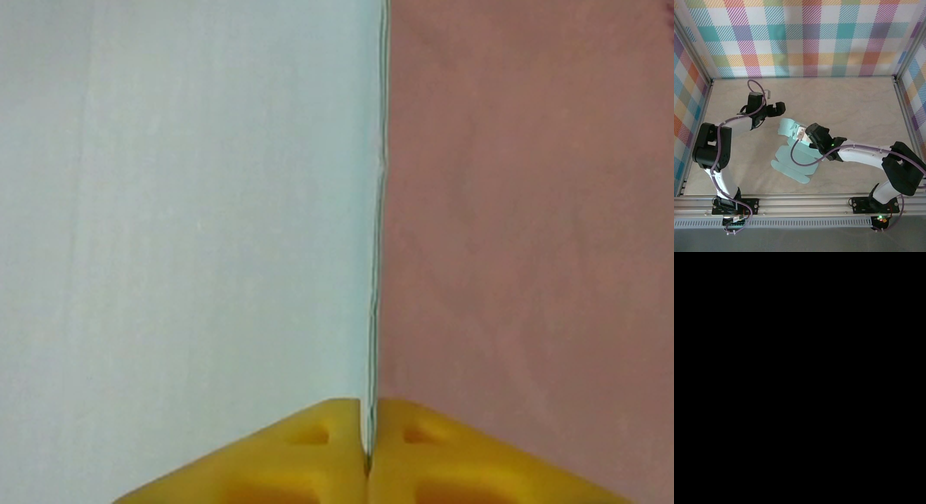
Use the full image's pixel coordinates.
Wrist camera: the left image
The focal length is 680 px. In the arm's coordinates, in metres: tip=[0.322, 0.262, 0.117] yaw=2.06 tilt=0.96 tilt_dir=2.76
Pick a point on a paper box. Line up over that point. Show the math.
Paper box: pixel (123, 198)
Where the gripper would land: (33, 357)
Gap right in the image ≈ 0.020 m
Gap up in the image ≈ 0.040 m
Image right, in the arm's axes = (cos(yaw), sin(yaw)) = (cos(2.06), sin(2.06)) = (-0.470, 0.883)
Image up, in the arm's axes = (-sin(yaw), cos(yaw)) = (-0.883, -0.470)
Move = gap right × image right + gap up × image up = 0.020 × (-0.470, 0.883) + 0.040 × (-0.883, -0.470) = (-0.045, -0.001) m
Target = tip + move = (0.322, 0.262) + (-0.045, -0.001) = (0.277, 0.261) m
Length of the move = √((-0.045)² + (-0.001)²) = 0.045 m
Lined up already (within 0.02 m)? 0.045 ≥ 0.02, so no
